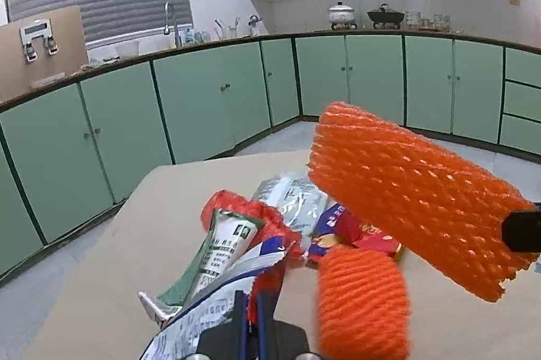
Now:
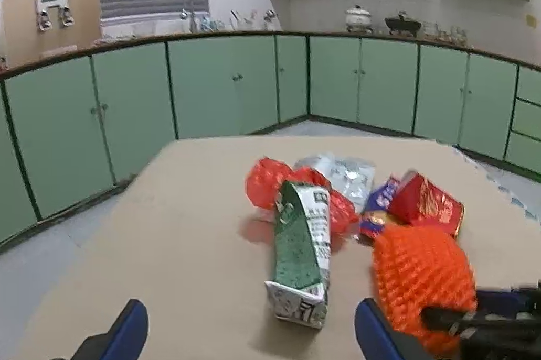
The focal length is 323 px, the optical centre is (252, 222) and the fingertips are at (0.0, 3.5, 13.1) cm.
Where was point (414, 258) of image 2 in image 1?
[350, 279]
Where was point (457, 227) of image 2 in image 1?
[398, 246]
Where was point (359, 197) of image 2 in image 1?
[310, 218]
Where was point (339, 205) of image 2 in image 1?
[279, 235]
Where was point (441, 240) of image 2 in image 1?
[379, 261]
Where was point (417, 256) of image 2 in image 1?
[354, 277]
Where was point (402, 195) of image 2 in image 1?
[341, 220]
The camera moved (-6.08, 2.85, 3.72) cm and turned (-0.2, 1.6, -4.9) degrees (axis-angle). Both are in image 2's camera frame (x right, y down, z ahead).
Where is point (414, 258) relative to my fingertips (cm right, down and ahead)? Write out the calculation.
Same point in image 1: (350, 279)
Lens distortion: too large to triangulate
Depth by eye ~ 21.5 cm
Right of the camera ~ 11.9 cm
Down from the camera ~ 2.7 cm
From the fingertips = (right, down, depth) - fingertips = (11.9, 2.7, 21.5) - (0.0, 3.5, 13.1) = (11.9, -0.8, 8.4) cm
Is that point where the fingertips would close? no
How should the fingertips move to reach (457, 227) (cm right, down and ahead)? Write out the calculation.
Same point in image 1: (398, 246)
Lens distortion: too large to triangulate
Depth by eye ~ 27.0 cm
Right of the camera ~ 20.0 cm
Down from the camera ~ 0.5 cm
From the fingertips = (right, down, depth) - fingertips = (20.0, 0.5, 27.0) - (0.0, 3.5, 13.1) = (20.0, -3.0, 13.9) cm
Is that point where the fingertips would close? no
